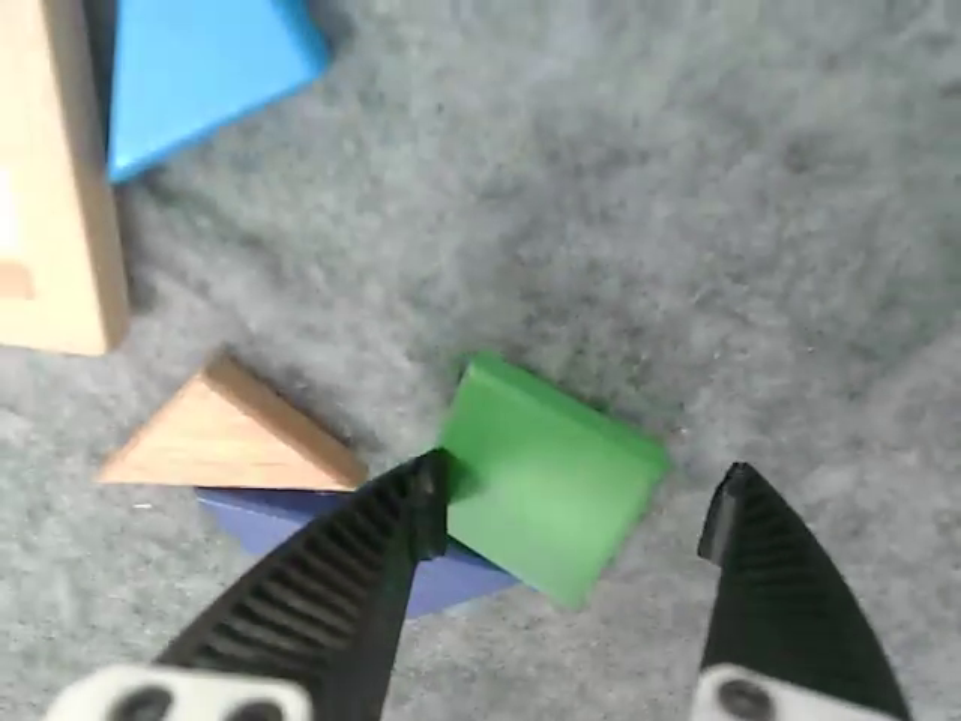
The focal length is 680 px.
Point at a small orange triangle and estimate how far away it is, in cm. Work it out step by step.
Location: (225, 434)
Edge pixels: (232, 485), (236, 365)
Span in pixels = √((236 - 232)² + (485 - 365)²) = 120 px
Real span ≈ 2.1 cm
Depth = focal length × real span / span in pixels = 680 × 2.1 / 120 = 11.9 cm
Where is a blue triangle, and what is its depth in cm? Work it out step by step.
Location: (198, 63)
Edge pixels: (113, 90), (295, 90)
Span in pixels = 295 - 113 = 182 px
Real span ≈ 2.3 cm
Depth = focal length × real span / span in pixels = 680 × 2.3 / 182 = 8.6 cm
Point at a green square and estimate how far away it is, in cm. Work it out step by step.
Location: (556, 479)
Edge pixels: (443, 430), (628, 533)
Span in pixels = √((628 - 443)² + (533 - 430)²) = 212 px
Real span ≈ 3.4 cm
Depth = focal length × real span / span in pixels = 680 × 3.4 / 212 = 10.9 cm
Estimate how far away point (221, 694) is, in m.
0.07
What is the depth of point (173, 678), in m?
0.07
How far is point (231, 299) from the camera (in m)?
0.11
